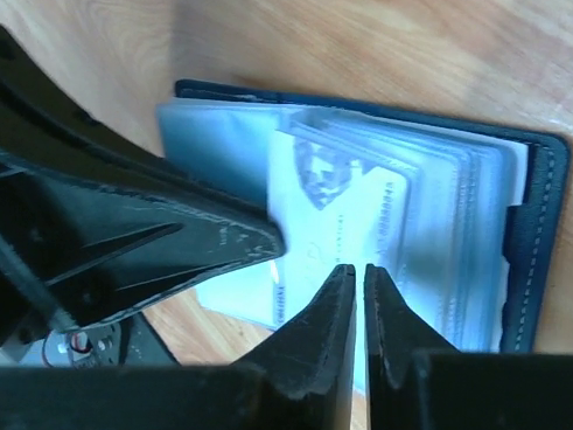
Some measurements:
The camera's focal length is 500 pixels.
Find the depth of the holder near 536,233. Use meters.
0.123 m

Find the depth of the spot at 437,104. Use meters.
0.140 m

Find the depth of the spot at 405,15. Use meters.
0.140 m

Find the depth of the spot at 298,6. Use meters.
0.172 m

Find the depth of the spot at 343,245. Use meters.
0.159 m

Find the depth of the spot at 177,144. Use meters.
0.197 m

